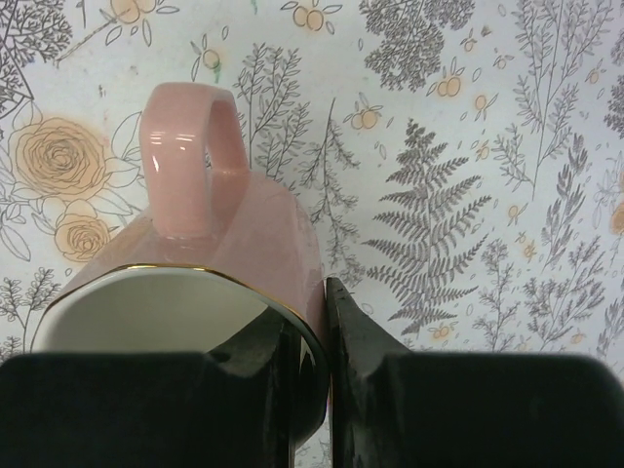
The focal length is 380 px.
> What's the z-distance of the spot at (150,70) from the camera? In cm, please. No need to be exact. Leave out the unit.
18
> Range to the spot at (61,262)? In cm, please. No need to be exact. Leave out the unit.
20
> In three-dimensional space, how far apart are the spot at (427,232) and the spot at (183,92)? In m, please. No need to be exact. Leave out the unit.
0.21
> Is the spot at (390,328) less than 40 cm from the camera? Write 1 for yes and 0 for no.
1
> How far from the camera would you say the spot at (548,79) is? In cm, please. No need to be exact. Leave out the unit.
26
